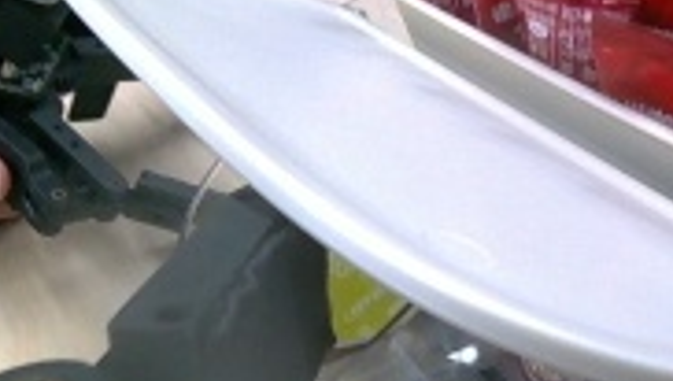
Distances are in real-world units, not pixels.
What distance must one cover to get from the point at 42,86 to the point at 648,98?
280mm

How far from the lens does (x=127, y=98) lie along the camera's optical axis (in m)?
0.48

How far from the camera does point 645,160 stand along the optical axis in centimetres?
14.5

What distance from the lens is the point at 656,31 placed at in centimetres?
13.2

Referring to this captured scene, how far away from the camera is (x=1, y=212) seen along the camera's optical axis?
408 mm

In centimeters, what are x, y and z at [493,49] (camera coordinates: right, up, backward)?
(3.5, 3.1, -17.6)

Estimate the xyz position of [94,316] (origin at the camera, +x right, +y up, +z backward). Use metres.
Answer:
(-0.097, -0.052, -0.364)

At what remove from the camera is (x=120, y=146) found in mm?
446

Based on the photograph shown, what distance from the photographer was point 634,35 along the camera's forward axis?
5.40 inches

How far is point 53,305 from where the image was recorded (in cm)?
37.8

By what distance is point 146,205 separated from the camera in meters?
0.35

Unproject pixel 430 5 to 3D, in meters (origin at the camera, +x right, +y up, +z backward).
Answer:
(0.023, 0.045, -0.196)

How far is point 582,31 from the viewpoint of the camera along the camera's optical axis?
0.500 ft
